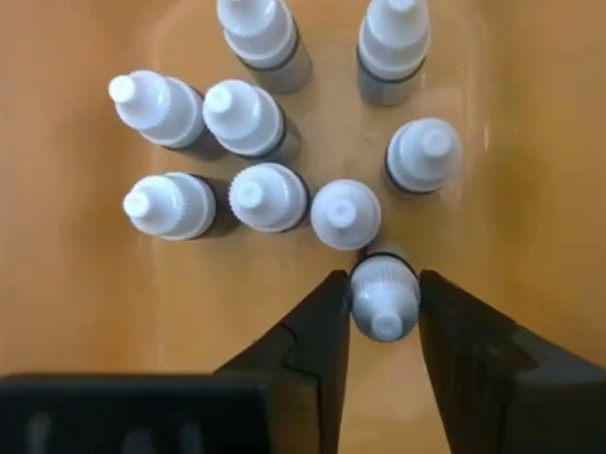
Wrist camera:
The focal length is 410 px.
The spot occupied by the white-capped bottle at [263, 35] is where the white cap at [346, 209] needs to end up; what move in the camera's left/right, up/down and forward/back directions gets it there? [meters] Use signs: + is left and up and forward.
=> 0.019, 0.041, 0.005
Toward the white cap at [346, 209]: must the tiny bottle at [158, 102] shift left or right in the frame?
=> right
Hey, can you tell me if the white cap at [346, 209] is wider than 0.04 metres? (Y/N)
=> N
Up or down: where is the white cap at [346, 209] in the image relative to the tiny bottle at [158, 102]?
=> down
